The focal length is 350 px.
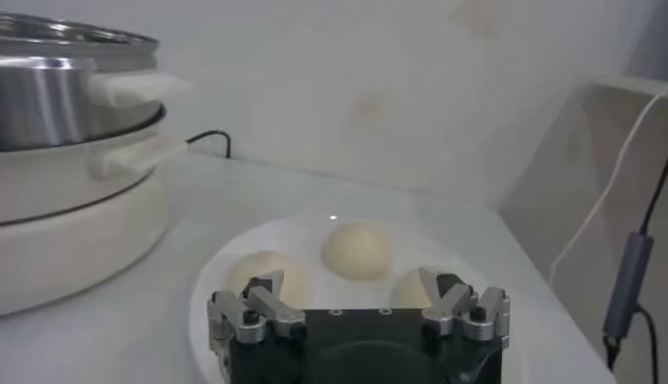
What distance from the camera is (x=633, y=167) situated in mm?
604

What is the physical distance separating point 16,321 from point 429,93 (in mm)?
598

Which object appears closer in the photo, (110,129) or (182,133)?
(110,129)

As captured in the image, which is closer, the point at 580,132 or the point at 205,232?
the point at 205,232

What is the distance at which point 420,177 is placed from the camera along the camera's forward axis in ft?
2.168

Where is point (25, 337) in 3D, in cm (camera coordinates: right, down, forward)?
(-25.0, 11.2, 27.4)

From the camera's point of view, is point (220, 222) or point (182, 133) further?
point (182, 133)

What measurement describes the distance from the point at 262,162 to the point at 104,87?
41.8cm

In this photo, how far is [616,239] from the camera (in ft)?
2.168

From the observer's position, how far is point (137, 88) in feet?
0.873

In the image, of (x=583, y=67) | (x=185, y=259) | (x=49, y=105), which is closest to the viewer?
(x=49, y=105)

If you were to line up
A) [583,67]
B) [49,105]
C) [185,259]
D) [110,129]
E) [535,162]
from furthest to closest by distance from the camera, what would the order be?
[535,162]
[583,67]
[185,259]
[110,129]
[49,105]

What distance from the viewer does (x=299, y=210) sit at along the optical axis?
53.2 centimetres

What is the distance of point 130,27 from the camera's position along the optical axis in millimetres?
589

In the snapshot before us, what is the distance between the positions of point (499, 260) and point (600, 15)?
406 millimetres

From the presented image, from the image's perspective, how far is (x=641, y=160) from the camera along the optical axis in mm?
596

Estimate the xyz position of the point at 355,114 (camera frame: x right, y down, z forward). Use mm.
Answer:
(33, -151, 618)

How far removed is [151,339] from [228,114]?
1.465 feet

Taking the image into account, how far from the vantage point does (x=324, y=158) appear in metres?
0.659

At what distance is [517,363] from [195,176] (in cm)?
52.0

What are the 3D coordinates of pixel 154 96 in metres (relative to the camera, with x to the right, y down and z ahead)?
(-0.149, -0.083, 0.279)

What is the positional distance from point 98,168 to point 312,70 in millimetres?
398

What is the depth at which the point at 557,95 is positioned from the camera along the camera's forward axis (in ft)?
1.879
